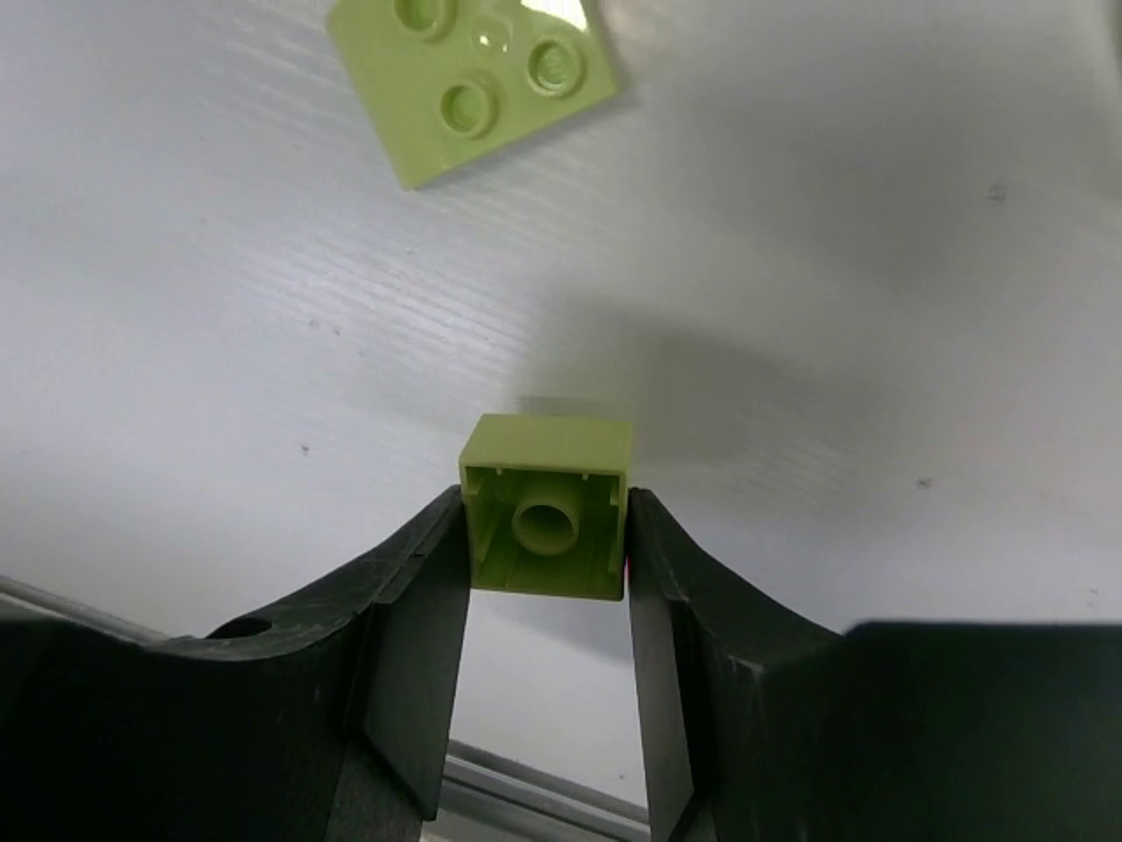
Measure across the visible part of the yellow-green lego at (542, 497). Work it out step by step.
True span ≈ 3.5 cm
Opposite edges: (537, 594), (547, 417)
Span in pixels = sqrt((547 - 537)^2 + (594 - 417)^2) = 177 px
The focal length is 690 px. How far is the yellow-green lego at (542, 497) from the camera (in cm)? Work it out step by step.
Distance = focal length * true span / span in pixels = 690 * 3.5 / 177 = 13.6 cm
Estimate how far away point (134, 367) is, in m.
0.170
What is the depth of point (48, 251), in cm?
16.0
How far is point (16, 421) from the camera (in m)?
0.183
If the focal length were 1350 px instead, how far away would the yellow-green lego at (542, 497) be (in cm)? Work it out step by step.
Distance = focal length * true span / span in pixels = 1350 * 3.5 / 177 = 26.7 cm
